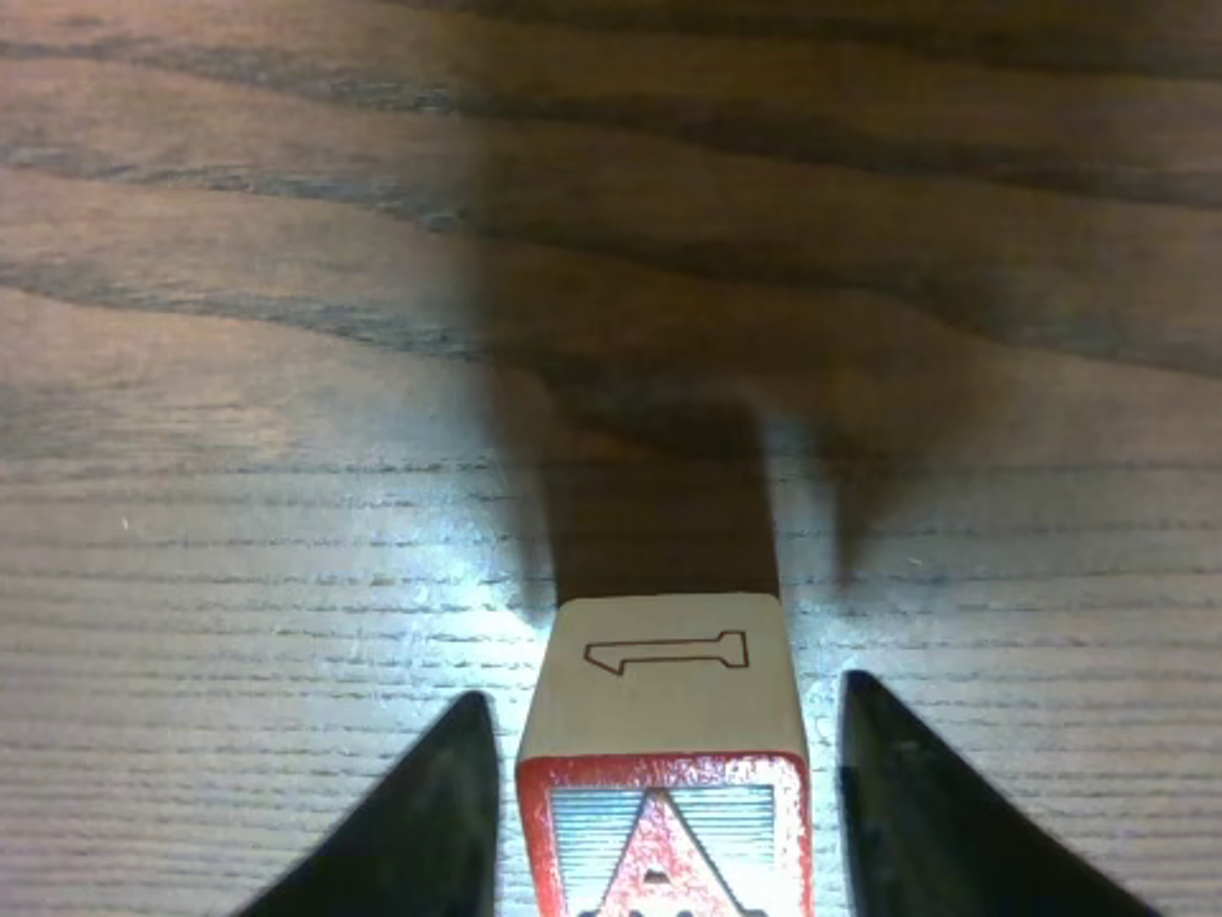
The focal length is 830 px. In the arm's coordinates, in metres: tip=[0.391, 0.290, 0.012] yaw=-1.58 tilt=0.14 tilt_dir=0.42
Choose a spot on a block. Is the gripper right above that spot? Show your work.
Block: pixel (665, 755)
Spot straight below the gripper: (646, 758)
Offset right in the image ≈ 0.003 m
Offset up in the image ≈ 0.009 m
Image right, in the arm's axes = (cos(yaw), sin(yaw)) = (cos(-1.58), sin(-1.58)) = (-0.009, -1.000)
Image up, in the arm's axes = (-sin(yaw), cos(yaw)) = (1.000, -0.009)
Move = offset right × image right + offset up × image up = 0.003 × (-0.009, -1.000) + 0.009 × (1.000, -0.009) = (0.009, -0.003) m
Goal = tip + move = (0.391, 0.290) + (0.009, -0.003) = (0.400, 0.287) m
Length of the move = √(0.009² + (-0.003)²) = 0.009 m
Lined up (within 0.02 m)? 0.009 < 0.02, so yes
